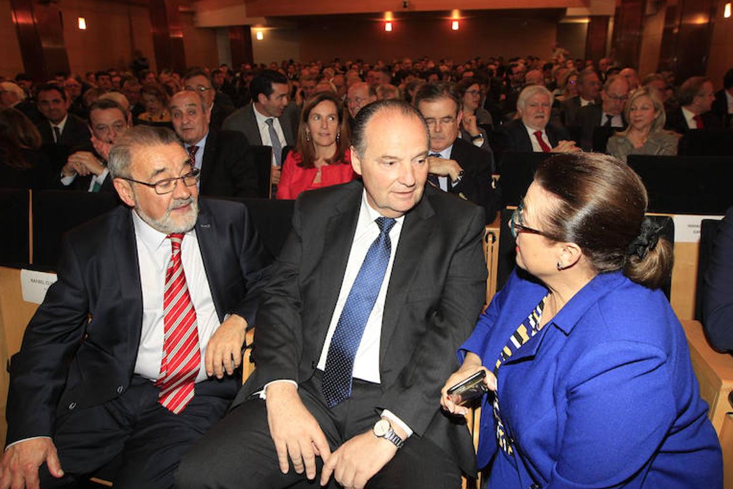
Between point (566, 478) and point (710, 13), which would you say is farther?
point (710, 13)

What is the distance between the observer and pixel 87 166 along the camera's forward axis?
11.0 ft

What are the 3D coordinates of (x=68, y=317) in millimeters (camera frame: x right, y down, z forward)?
(-1122, 274, 1855)

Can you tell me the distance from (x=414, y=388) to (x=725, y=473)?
968 millimetres

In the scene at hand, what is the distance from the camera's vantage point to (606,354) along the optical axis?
106cm

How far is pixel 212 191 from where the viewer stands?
371 cm

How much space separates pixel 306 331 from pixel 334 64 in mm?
14857

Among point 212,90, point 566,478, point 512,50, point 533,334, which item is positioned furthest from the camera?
point 512,50

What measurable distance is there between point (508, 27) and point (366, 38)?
6.70 m

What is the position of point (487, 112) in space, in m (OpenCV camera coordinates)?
(1.63, -1.77, 6.31)

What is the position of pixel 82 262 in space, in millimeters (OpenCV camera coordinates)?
(-1074, 69, 1862)

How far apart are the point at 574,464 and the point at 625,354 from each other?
0.91 feet

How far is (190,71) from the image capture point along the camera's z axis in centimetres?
691

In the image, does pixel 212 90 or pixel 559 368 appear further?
pixel 212 90

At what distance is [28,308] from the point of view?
225cm

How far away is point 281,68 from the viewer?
1854cm

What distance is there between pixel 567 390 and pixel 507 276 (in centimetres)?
140

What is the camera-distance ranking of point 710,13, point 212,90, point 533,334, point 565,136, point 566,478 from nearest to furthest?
point 566,478 < point 533,334 < point 565,136 < point 212,90 < point 710,13

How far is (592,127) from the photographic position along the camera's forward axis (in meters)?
5.75

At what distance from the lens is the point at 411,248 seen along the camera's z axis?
1726mm

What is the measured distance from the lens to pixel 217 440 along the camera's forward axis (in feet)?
5.11

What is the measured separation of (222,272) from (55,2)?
1165 cm
